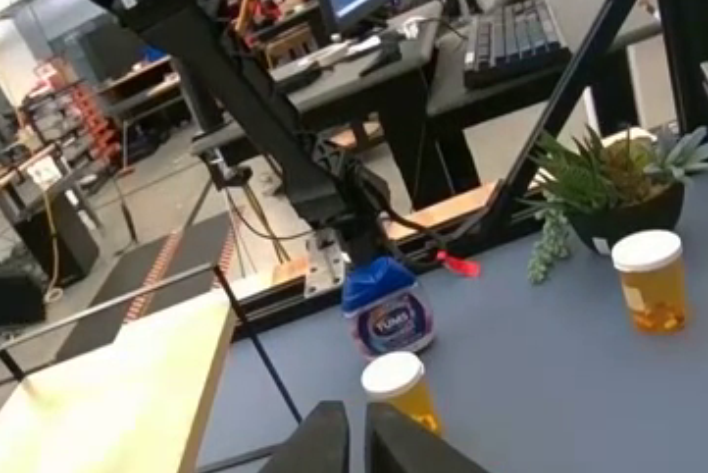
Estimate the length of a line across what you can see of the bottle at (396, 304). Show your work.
True span ≈ 7.1 cm
Opposite edges: (348, 320), (425, 295)
Span in the image = √((425 − 348)² + (320 − 295)²) = 81 px
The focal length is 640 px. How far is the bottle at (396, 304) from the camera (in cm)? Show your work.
Depth = focal length × true span ÷ span in the image = 640 × 7.1 ÷ 81 = 56.1 cm
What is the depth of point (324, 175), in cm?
62.3
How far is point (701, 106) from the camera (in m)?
0.601
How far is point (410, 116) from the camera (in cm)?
107.2
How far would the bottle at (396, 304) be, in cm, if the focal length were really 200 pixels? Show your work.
Depth = focal length × true span ÷ span in the image = 200 × 7.1 ÷ 81 = 17.5 cm
